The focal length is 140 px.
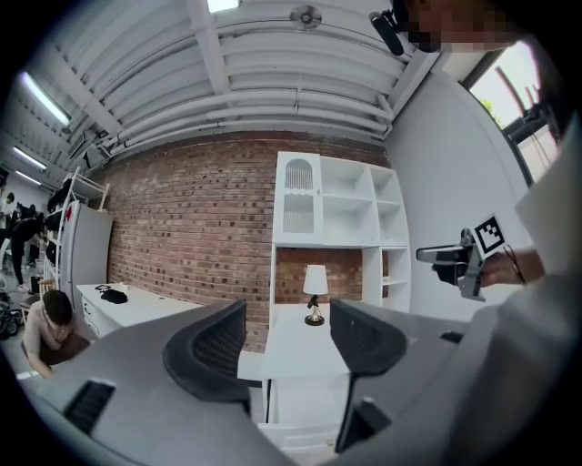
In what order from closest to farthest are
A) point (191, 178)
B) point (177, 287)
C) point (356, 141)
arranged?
point (177, 287), point (191, 178), point (356, 141)

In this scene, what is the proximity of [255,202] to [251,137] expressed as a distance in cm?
82.1

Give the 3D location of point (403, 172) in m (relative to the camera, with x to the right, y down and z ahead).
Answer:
(1.252, -0.660, 1.203)

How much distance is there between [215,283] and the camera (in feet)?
3.354

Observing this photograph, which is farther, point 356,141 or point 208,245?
point 356,141

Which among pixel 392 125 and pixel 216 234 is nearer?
pixel 216 234

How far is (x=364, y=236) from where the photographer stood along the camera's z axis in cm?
100.3

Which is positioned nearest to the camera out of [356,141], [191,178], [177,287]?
[177,287]

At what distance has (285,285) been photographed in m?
1.052

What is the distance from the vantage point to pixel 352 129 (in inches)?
49.51

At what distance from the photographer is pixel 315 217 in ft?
2.699

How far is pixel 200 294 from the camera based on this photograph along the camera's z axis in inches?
39.13

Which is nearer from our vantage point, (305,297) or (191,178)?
(305,297)

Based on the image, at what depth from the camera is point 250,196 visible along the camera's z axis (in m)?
1.185

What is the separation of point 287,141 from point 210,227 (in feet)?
3.904

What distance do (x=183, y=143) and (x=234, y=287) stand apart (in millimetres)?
1838

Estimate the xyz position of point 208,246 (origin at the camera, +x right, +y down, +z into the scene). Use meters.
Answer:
(-0.705, 0.125, 1.079)

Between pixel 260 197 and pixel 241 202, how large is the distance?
0.176m

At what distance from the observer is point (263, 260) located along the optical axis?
1.083 m

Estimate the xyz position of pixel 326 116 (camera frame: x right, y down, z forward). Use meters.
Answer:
(0.351, -1.146, 1.099)

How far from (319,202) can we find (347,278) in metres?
0.698

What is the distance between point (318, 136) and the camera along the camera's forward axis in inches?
54.54

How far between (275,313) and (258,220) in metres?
0.752
